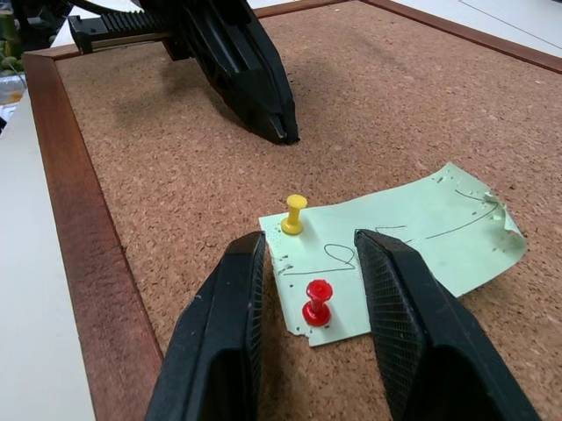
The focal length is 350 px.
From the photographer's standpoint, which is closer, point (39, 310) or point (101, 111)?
point (39, 310)

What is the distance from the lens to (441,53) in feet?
0.741

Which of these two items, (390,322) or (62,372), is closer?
(390,322)

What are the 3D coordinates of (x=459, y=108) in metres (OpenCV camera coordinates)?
(0.094, -0.053, 0.176)

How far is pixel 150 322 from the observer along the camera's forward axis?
0.315 feet

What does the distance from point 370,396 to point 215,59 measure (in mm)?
135

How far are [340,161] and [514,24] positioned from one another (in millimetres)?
278

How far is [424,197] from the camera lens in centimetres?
12.3

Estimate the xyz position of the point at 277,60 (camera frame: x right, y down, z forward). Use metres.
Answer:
(0.001, -0.066, 0.151)

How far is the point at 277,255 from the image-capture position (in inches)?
4.39

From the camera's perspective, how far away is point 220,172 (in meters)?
0.142

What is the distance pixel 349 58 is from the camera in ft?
0.725

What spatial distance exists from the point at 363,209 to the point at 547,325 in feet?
0.204

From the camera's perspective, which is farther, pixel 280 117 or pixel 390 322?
pixel 280 117

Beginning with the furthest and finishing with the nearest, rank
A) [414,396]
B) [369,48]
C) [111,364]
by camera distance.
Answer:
[369,48] → [111,364] → [414,396]

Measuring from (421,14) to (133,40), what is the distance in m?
0.234

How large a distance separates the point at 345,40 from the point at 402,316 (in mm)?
226

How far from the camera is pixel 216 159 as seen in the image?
5.81 inches

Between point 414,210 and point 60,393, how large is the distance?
4.66 inches

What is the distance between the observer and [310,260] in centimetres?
11.0

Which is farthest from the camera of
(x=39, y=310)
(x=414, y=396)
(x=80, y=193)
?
(x=80, y=193)

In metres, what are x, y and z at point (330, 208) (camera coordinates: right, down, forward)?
(0.020, -0.001, 0.126)

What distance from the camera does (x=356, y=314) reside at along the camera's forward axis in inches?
3.78
